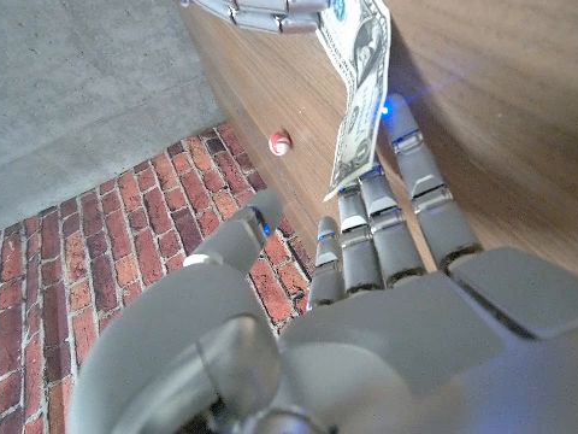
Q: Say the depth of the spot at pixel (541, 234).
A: 4.5 in.
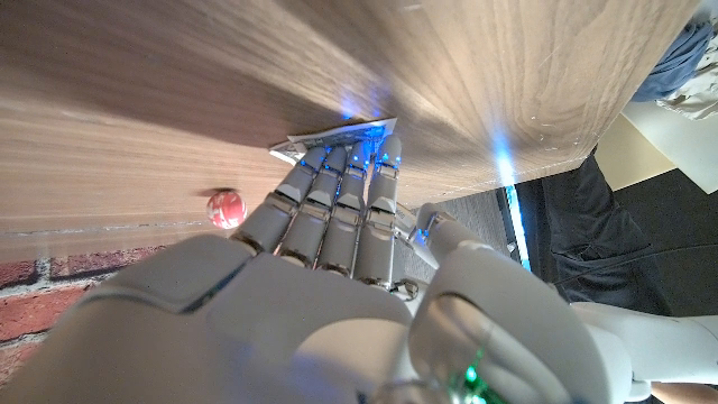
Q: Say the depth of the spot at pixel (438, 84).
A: 4.6 in.
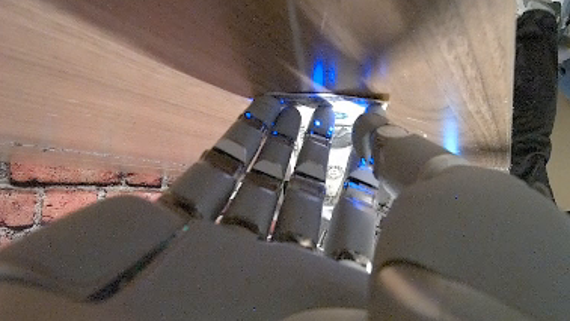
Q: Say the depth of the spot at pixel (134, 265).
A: 2.6 in.
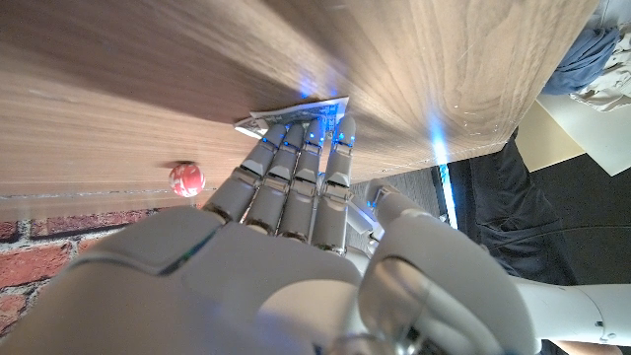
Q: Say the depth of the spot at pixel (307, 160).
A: 4.8 in.
